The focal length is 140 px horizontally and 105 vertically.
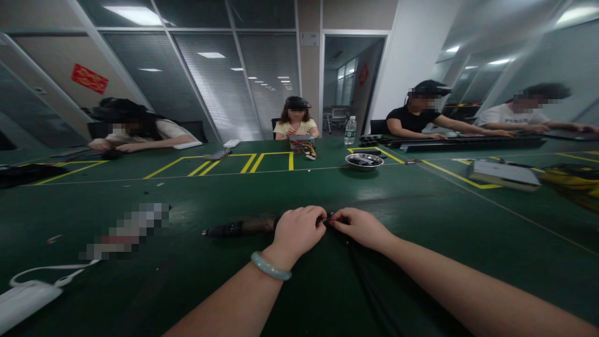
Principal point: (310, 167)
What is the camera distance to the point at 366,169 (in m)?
0.643

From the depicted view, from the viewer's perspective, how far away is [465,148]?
81.4cm

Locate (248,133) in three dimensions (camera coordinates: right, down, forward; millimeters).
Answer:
(-1290, -938, 3035)

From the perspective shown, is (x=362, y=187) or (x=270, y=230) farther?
(x=362, y=187)

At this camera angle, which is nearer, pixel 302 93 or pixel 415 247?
pixel 415 247

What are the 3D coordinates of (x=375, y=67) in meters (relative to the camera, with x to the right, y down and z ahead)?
(1.019, -2.068, 2.240)

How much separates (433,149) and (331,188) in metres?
0.732

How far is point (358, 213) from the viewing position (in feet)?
1.028

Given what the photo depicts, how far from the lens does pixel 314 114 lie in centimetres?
250.1

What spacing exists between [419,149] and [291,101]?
39.82 inches

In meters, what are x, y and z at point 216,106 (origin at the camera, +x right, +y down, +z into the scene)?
(-1.725, -1.493, 2.676)

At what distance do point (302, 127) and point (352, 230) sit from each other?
1.231m

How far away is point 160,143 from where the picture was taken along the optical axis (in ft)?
3.471

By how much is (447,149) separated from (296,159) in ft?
2.798

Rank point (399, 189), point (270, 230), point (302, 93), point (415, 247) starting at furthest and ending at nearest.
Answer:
point (302, 93), point (399, 189), point (270, 230), point (415, 247)

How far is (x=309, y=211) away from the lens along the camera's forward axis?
1.029 feet

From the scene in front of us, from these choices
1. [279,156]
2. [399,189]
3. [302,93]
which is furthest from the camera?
[302,93]

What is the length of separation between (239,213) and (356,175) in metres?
0.453

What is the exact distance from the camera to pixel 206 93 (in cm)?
246.3

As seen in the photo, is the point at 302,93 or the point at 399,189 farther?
the point at 302,93

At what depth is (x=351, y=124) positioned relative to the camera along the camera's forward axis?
910 mm

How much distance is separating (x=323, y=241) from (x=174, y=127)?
1435 millimetres

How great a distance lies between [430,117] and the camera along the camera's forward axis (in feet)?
4.071
